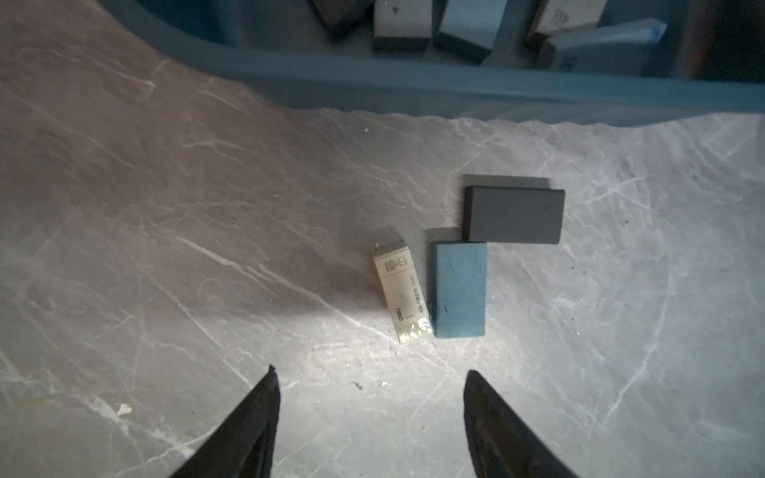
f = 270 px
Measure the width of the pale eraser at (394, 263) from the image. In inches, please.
0.7 in

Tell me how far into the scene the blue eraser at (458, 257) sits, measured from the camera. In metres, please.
0.126 m

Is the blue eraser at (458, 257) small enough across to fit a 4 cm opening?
yes

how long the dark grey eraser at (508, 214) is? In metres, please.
0.046 m

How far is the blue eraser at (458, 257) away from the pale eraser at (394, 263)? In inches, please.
1.2 in

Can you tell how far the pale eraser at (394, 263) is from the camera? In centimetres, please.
12.3 cm

